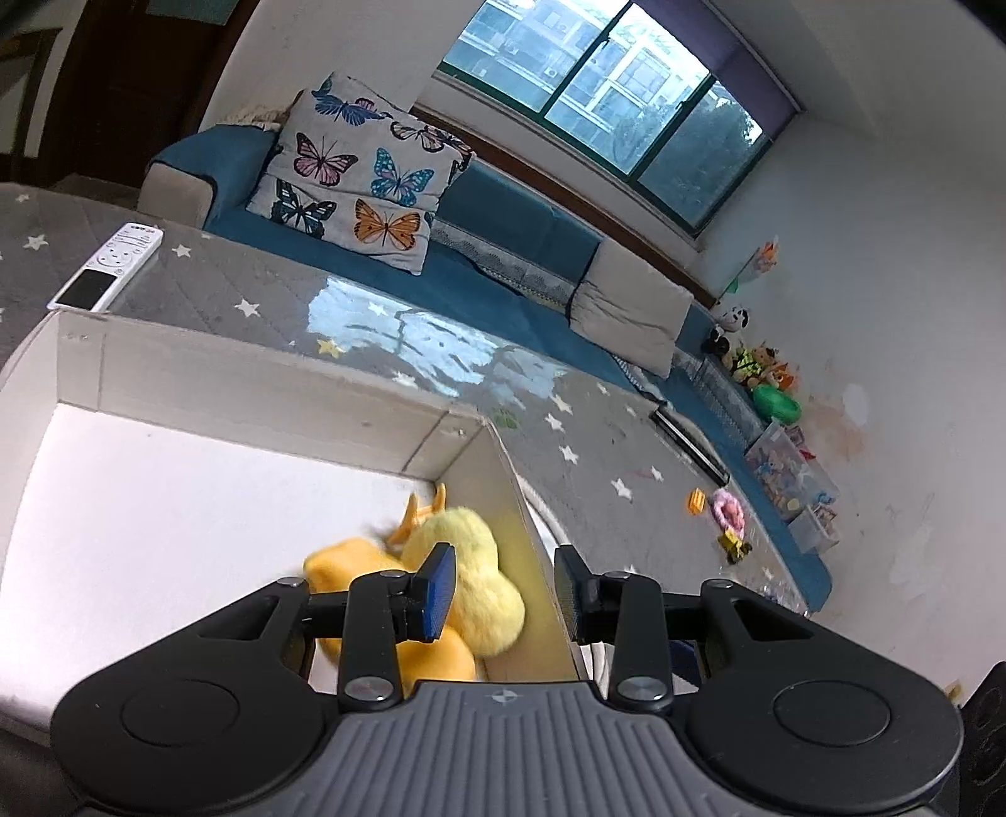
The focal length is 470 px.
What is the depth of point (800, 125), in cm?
209.1
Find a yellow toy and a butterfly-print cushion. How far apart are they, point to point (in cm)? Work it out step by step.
Yellow toy: pixel (487, 608), depth ≈ 21.8 cm
Butterfly-print cushion: pixel (358, 174), depth ≈ 123.4 cm
Difference in the image plane ≈ 102.3 cm
Depth difference = 123.4 - 21.8 = 101.6 cm
Straight-line distance = √(difference in the image plane² + depth difference²) = √(102.3² + 101.6²) = 144.2 cm
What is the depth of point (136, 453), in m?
0.198
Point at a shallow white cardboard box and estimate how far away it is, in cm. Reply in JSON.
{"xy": [176, 469], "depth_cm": 21.1}
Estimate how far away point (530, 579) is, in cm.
24.2
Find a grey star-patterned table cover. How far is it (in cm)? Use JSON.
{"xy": [581, 438], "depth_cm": 51.5}
